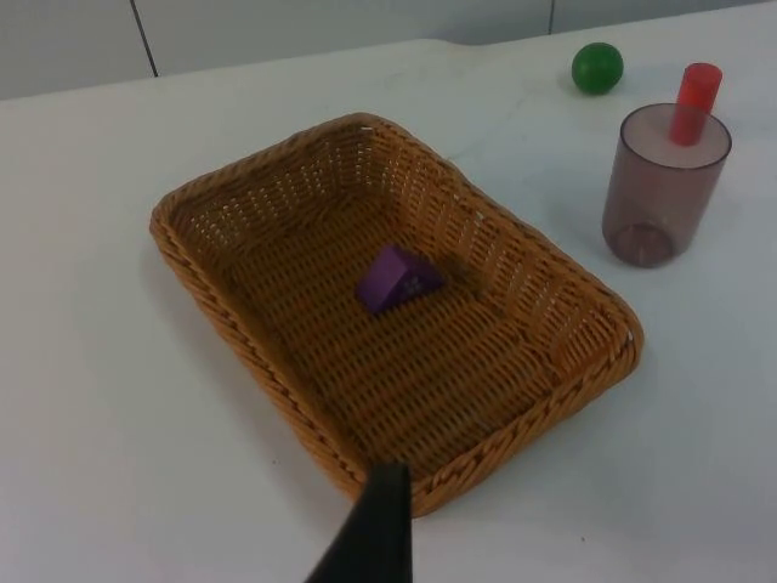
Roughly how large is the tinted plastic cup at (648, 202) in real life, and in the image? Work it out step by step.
True span ≈ 11.3 cm
Endpoints: (625, 260), (688, 107)
Span in pixels = √((688 - 625)² + (260 - 107)²) = 165 px
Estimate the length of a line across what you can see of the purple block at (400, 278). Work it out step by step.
True span ≈ 5.3 cm
Endpoints: (369, 310), (422, 257)
Span in pixels = √((422 - 369)² + (310 - 257)²) = 75 px
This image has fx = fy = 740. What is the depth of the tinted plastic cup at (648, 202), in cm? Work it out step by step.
Depth = focal length · true span / span in pixels = 740 · 11.3 / 165 = 50.7 cm
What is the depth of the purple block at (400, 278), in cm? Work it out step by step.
Depth = focal length · true span / span in pixels = 740 · 5.3 / 75 = 52.3 cm
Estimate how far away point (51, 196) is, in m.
0.638
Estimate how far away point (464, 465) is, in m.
0.390
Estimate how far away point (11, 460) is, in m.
0.464
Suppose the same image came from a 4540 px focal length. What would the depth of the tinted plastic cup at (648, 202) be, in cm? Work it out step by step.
Depth = focal length · true span / span in pixels = 4540 · 11.3 / 165 = 310.9 cm
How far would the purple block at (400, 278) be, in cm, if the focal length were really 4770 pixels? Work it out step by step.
Depth = focal length · true span / span in pixels = 4770 · 5.3 / 75 = 337.1 cm
